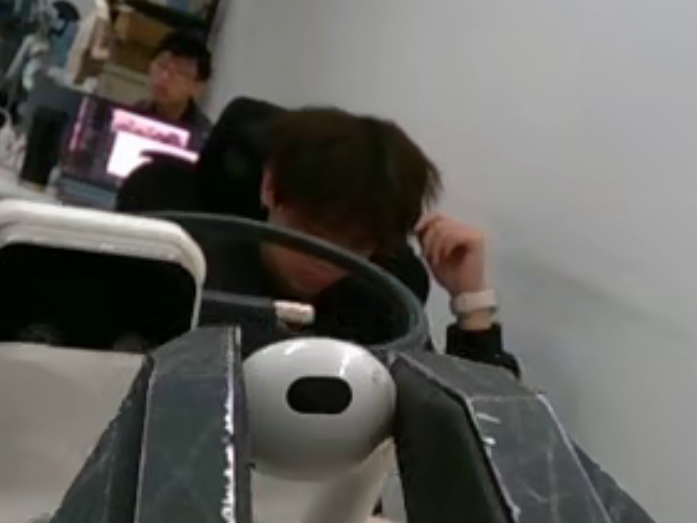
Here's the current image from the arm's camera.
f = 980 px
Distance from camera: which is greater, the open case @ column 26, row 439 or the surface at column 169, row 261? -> the surface at column 169, row 261
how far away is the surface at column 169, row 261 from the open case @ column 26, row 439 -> about 0.046 m
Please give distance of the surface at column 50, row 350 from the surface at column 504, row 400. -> about 0.121 m
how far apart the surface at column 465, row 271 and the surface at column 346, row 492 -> about 1.180 m
